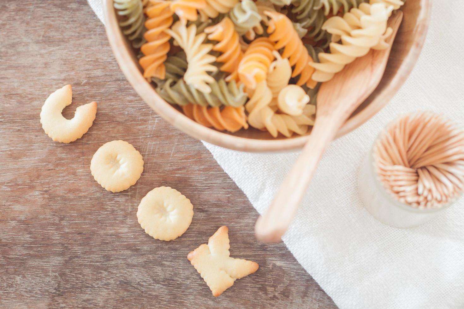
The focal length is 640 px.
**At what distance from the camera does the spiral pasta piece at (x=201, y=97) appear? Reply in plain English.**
About 27.7 centimetres from the camera.

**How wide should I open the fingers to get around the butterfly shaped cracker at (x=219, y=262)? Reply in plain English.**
About 2.5 centimetres across.

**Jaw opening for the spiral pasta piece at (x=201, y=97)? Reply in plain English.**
1.0 centimetres, roughly.

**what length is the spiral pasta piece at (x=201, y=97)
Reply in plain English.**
It measures roughly 3.9 centimetres.

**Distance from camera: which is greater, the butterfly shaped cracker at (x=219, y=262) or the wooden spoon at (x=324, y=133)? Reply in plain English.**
The butterfly shaped cracker is further away.

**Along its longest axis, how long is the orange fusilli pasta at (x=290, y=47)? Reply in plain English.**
It's 3.9 centimetres long.

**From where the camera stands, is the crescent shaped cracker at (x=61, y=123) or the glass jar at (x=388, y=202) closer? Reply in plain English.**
The glass jar, I think.

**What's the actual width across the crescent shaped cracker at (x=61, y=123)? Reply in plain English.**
It's about 2.8 centimetres across.

